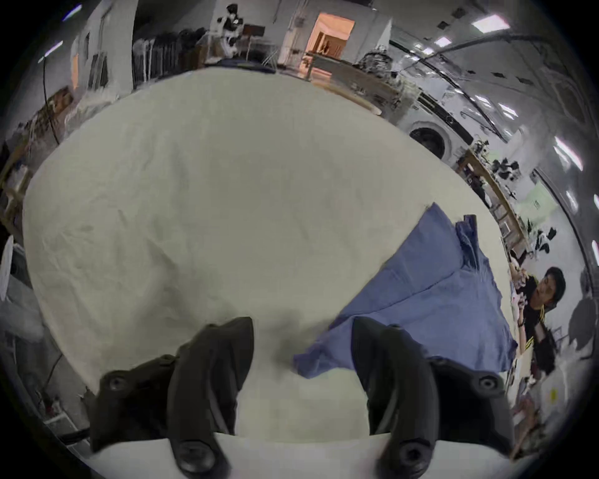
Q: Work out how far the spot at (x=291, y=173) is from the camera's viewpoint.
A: 24.2 cm
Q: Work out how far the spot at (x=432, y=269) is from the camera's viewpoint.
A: 24.9 cm
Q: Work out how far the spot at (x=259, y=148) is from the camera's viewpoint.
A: 25.1 cm
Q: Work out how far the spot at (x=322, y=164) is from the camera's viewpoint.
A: 27.5 cm
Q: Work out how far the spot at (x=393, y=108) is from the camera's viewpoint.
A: 109.0 cm
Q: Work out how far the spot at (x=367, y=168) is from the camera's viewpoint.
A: 32.2 cm
